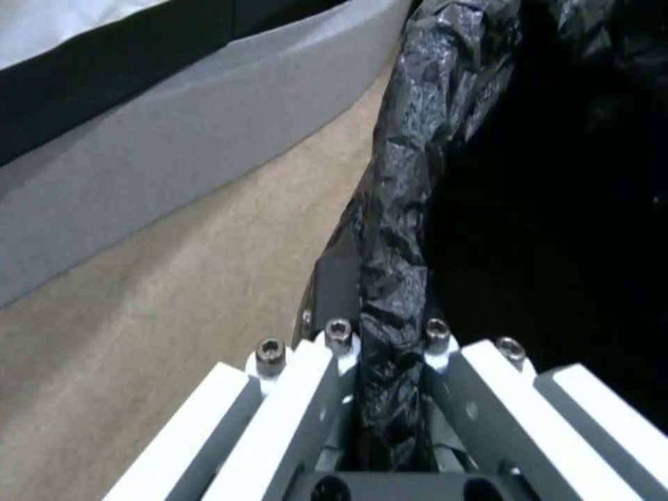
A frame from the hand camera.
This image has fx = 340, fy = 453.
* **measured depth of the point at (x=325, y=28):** 0.622 m
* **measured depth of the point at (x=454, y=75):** 0.129 m
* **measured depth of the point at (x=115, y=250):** 0.510 m
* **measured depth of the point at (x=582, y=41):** 0.168 m
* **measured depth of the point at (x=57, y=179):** 0.390 m
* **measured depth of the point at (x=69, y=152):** 0.384 m
